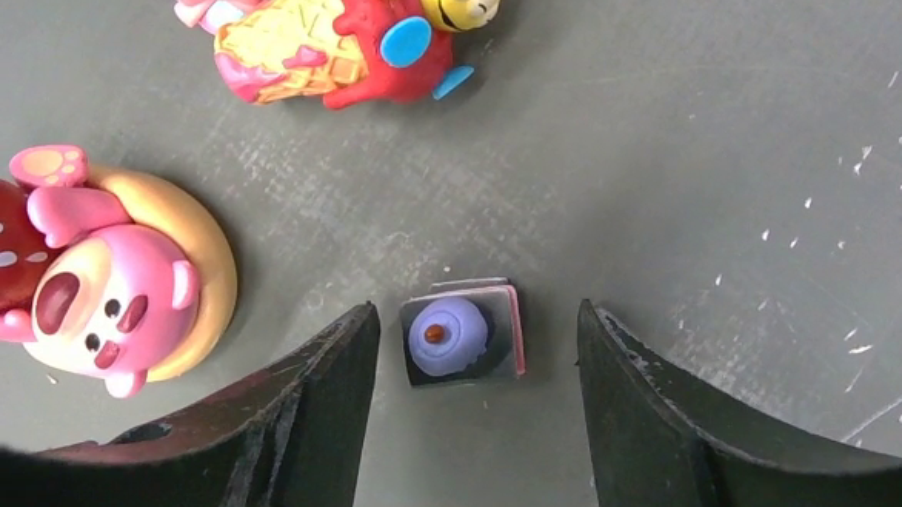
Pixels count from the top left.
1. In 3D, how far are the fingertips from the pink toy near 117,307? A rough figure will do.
Something like 3 inches.
